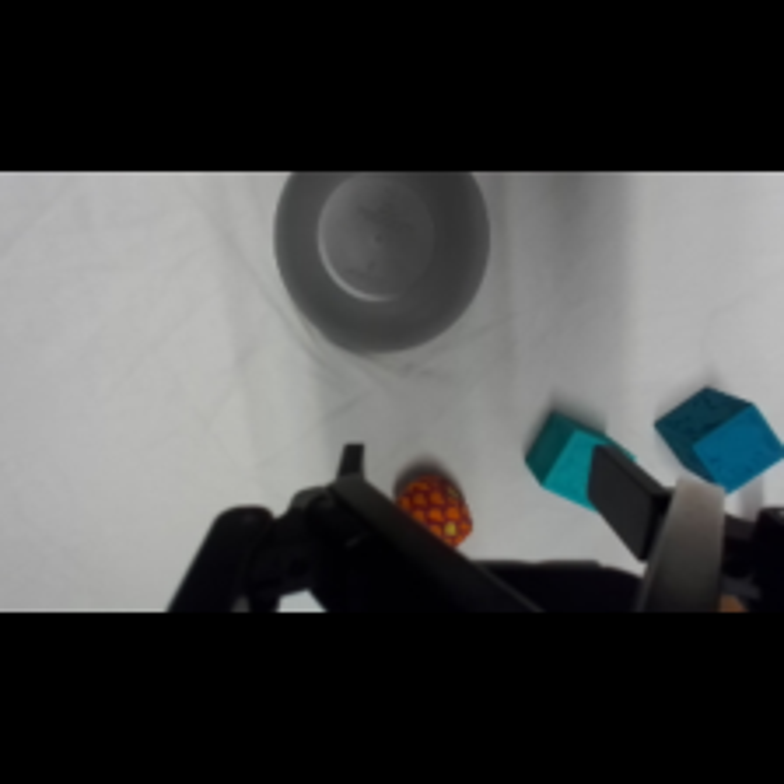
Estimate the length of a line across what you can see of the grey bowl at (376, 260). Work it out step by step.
True span ≈ 15.5 cm
Edges: (278, 262), (484, 262)
Apparent span = 484 - 278 = 206 px
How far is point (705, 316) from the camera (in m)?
0.352
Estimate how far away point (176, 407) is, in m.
0.375
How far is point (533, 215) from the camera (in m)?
0.335
